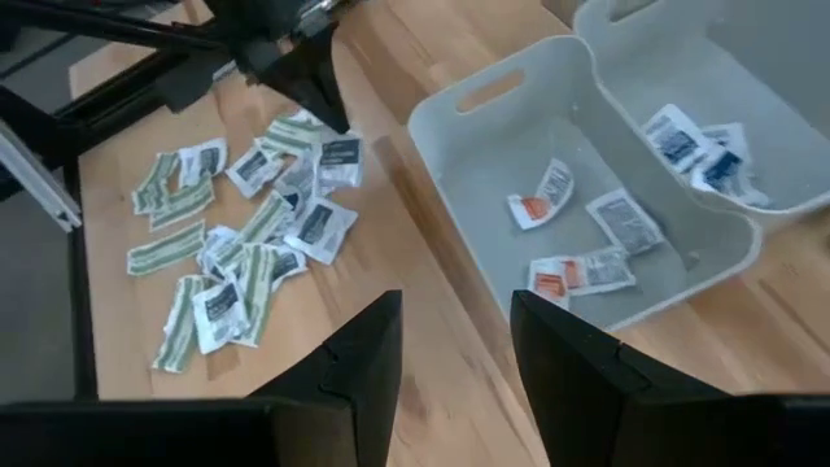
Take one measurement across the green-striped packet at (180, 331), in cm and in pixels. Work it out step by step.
Real span ≈ 8.4 cm
Opposite edges: (168, 372), (198, 276)
Span in pixels = √((198 − 168)² + (372 − 276)²) = 101 px
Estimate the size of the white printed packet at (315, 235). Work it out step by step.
Real span ≈ 4.9 cm
Opposite edges: (306, 253), (333, 204)
Span in pixels = √((333 − 306)² + (253 − 204)²) = 56 px
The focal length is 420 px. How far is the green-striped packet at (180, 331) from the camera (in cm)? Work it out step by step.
Depth = focal length × real span ÷ span in pixels = 420 × 8.4 ÷ 101 = 34.9 cm
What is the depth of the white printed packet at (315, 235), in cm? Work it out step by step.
Depth = focal length × real span ÷ span in pixels = 420 × 4.9 ÷ 56 = 36.8 cm
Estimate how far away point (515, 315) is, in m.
0.10
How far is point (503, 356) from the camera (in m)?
0.29
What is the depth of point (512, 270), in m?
0.31
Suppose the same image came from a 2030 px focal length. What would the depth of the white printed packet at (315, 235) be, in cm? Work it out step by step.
Depth = focal length × real span ÷ span in pixels = 2030 × 4.9 ÷ 56 = 177.6 cm
